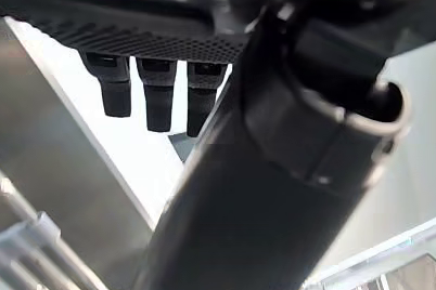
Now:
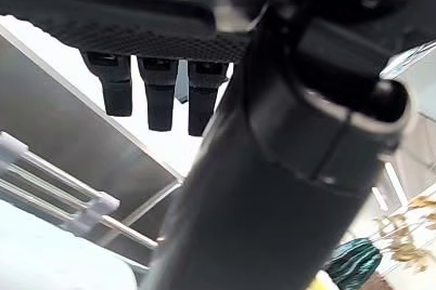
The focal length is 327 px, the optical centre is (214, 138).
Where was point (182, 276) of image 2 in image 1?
on the gripper
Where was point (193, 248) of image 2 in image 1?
on the gripper
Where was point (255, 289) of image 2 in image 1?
on the gripper
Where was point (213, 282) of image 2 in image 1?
on the gripper
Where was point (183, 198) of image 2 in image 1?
on the gripper
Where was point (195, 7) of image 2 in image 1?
on the gripper
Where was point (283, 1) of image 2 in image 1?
on the gripper
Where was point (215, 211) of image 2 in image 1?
on the gripper
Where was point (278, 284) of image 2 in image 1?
on the gripper
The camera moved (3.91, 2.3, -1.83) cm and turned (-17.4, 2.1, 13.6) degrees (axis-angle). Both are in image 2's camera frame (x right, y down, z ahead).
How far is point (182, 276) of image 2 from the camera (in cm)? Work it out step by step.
Match in image 1: it moves with the camera, so can't triangulate
Estimated depth ≈ 6.7 cm
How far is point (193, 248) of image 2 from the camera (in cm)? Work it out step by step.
Match in image 1: it moves with the camera, so can't triangulate
Estimated depth ≈ 6.3 cm
